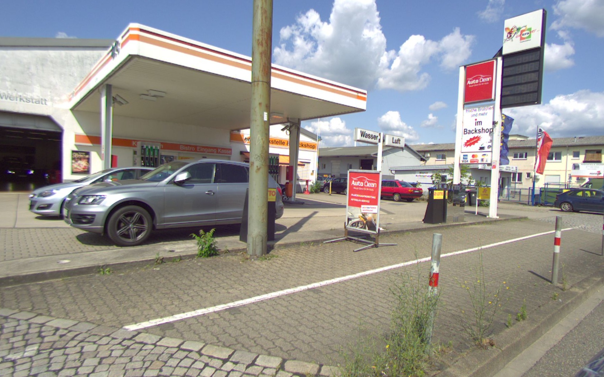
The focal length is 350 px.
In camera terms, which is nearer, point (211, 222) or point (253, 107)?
point (253, 107)

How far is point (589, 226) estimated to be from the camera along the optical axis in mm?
12476

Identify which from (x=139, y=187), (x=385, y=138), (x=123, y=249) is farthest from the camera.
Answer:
(x=385, y=138)

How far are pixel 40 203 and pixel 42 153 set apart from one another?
33.2 metres

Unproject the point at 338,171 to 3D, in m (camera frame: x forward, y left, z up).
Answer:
(61.47, -6.31, 2.79)

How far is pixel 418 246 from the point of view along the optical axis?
7.41m

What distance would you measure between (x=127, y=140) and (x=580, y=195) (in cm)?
2615

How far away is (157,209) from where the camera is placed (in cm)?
670

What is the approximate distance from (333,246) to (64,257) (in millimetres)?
4389

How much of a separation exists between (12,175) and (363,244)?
3339 centimetres

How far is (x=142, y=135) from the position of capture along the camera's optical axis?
2080 cm

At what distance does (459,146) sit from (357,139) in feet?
26.8

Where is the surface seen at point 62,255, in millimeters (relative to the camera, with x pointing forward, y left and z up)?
(5077, 3385, -912)

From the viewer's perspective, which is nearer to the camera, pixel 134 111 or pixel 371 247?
pixel 371 247

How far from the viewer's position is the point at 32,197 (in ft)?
31.3

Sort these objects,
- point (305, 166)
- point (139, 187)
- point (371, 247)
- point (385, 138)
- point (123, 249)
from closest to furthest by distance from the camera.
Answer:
1. point (123, 249)
2. point (139, 187)
3. point (371, 247)
4. point (385, 138)
5. point (305, 166)

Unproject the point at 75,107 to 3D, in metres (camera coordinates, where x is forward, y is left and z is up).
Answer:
(18.49, 11.62, 3.98)

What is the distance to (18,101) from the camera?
17.2 metres

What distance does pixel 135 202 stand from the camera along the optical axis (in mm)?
6922

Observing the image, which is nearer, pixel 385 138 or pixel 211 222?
pixel 211 222

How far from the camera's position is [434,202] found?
1071cm

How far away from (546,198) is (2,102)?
3527 cm

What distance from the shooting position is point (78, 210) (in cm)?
616
